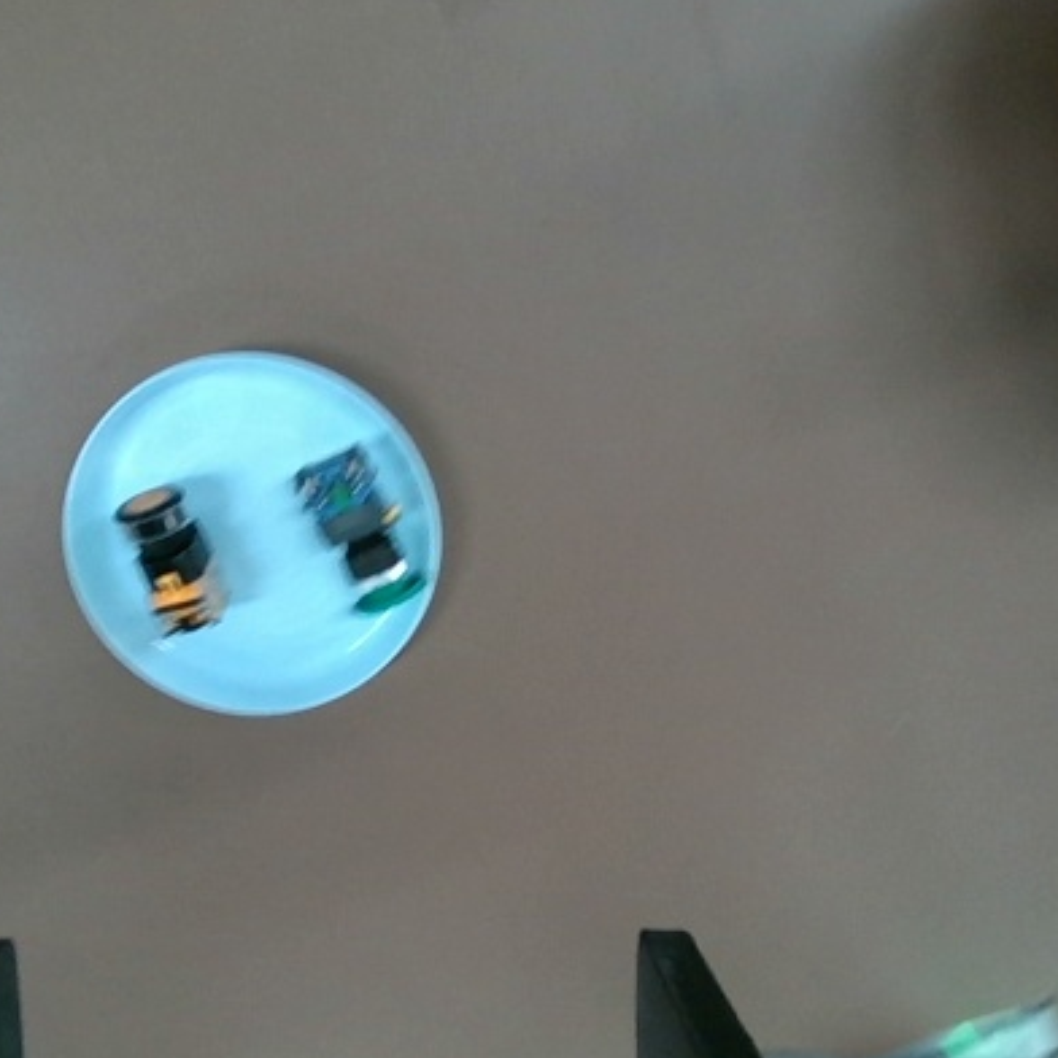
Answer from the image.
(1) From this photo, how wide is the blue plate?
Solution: 0.185 m.
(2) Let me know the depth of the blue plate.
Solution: 0.514 m.
